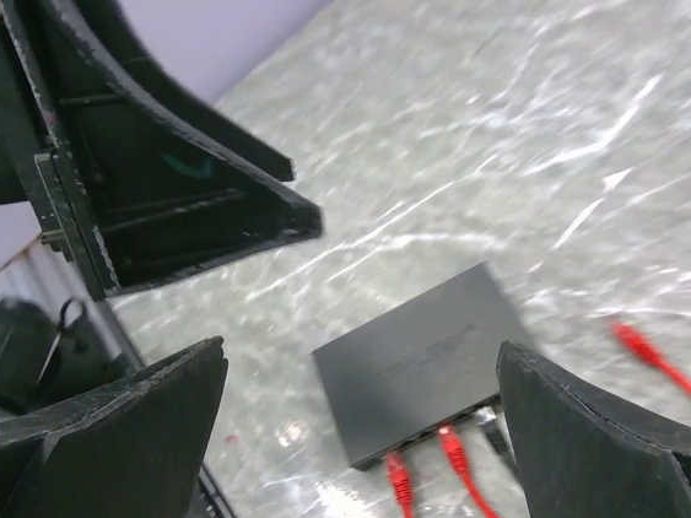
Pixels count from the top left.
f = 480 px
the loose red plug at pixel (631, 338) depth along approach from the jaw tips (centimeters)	11
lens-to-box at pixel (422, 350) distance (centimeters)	37
